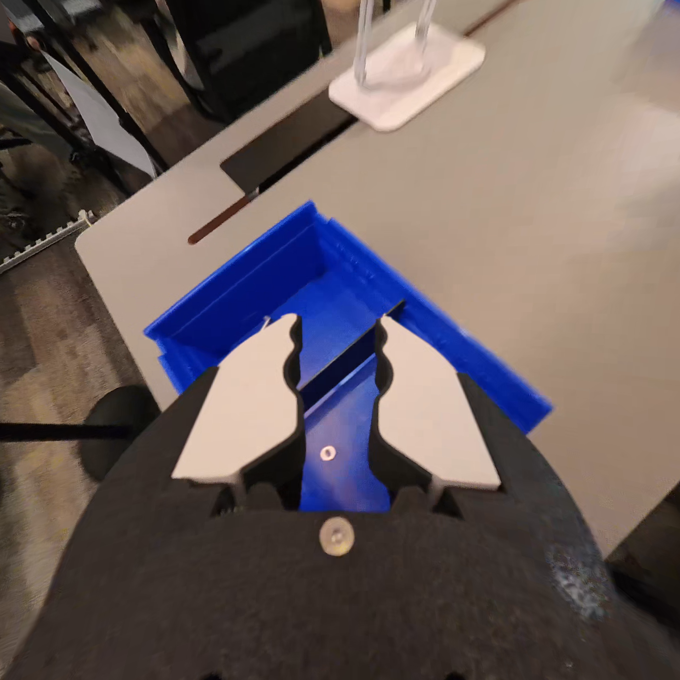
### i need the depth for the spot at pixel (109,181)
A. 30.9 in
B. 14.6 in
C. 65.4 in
C

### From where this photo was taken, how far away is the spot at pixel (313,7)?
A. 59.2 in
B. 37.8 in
B

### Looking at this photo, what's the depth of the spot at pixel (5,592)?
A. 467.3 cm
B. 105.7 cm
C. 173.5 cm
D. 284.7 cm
B

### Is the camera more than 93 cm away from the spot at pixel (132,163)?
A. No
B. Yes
B

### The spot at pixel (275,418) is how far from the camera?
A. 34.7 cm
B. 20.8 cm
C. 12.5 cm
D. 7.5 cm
D

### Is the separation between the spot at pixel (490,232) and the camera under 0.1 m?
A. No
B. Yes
A

